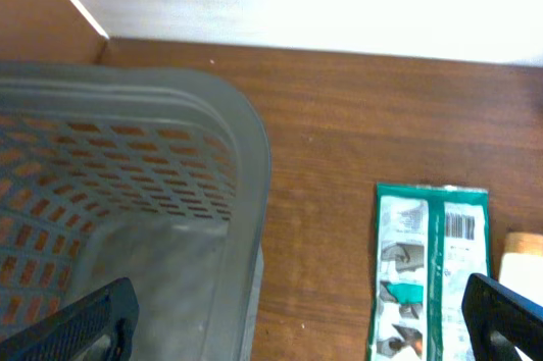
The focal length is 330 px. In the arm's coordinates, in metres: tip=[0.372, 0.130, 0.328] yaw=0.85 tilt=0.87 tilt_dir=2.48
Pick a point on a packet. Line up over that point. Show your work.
Packet: at (431, 218)
Going straight down, the gripper lands at: (319, 315)
Gap right in the picture ≈ 0.145 m
Gap up in the picture ≈ 0.114 m
Picture right, in the arm's axes = (cos(yaw), sin(yaw)) = (cos(0.85), sin(0.85)) = (0.660, 0.751)
Picture up, in the arm's axes = (-sin(yaw), cos(yaw)) = (-0.751, 0.660)
Move = gap right · picture right + gap up · picture up = 0.145 · (0.660, 0.751) + 0.114 · (-0.751, 0.660) = (0.010, 0.184) m
New position = tip + move = (0.372, 0.130) + (0.010, 0.184) = (0.382, 0.314) m
Distance to move = √(0.010² + 0.184²) = 0.184 m
Lined up already (within 0.02 m)? 0.184 ≥ 0.02, so no
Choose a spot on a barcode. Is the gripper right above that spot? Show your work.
Barcode: at (460, 223)
Going straight down, the gripper lands at: (319, 315)
Gap right in the picture ≈ 0.181 m
Gap up in the picture ≈ 0.107 m
Picture right, in the arm's axes = (cos(yaw), sin(yaw)) = (cos(0.85), sin(0.85)) = (0.660, 0.751)
Picture up, in the arm's axes = (-sin(yaw), cos(yaw)) = (-0.751, 0.660)
Move = gap right · picture right + gap up · picture up = 0.181 · (0.660, 0.751) + 0.107 · (-0.751, 0.660) = (0.039, 0.207) m
New position = tip + move = (0.372, 0.130) + (0.039, 0.207) = (0.411, 0.337) m
Distance to move = √(0.039² + 0.207²) = 0.211 m
Lined up (within 0.02 m)? 0.211 ≥ 0.02, so no
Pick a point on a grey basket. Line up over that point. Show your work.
Grey basket: at (122, 152)
Going straight down, the gripper lands at: (319, 315)
Gap right in the picture ≈ -0.157 m
Gap up in the picture ≈ 0.121 m
Picture right, in the arm's axes = (cos(yaw), sin(yaw)) = (cos(0.85), sin(0.85)) = (0.660, 0.751)
Picture up, in the arm's axes = (-sin(yaw), cos(yaw)) = (-0.751, 0.660)
Move = gap right · picture right + gap up · picture up = -0.157 · (0.660, 0.751) + 0.121 · (-0.751, 0.660) = (-0.194, -0.038) m
New position = tip + move = (0.372, 0.130) + (-0.194, -0.038) = (0.178, 0.092) m
Distance to move = √((-0.194)² + (-0.038)²) = 0.198 m
Lined up already (within 0.02 m)? 0.198 ≥ 0.02, so no
